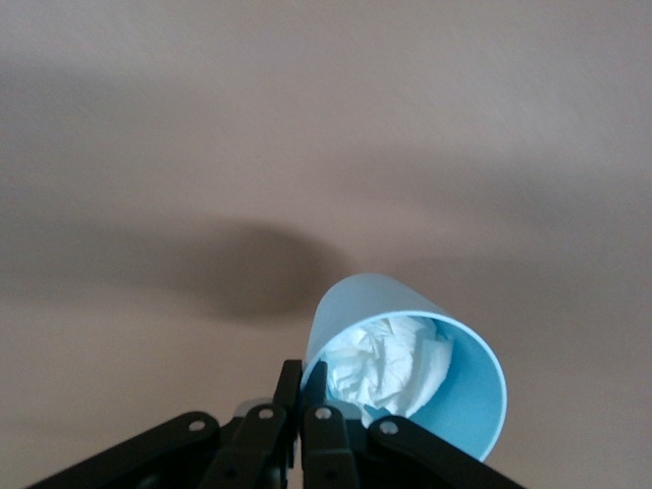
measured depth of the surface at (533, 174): 254 millimeters
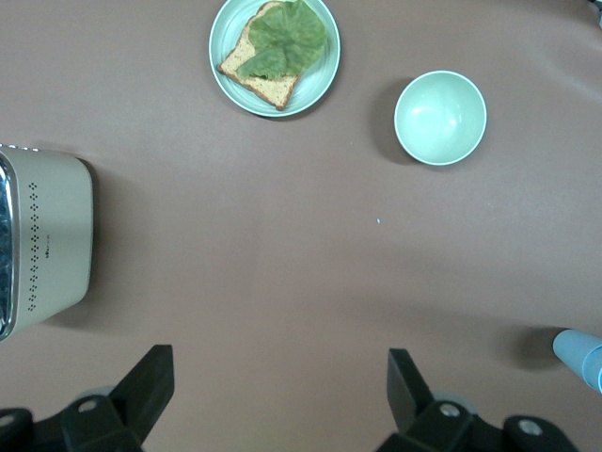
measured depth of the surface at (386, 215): 599 millimeters
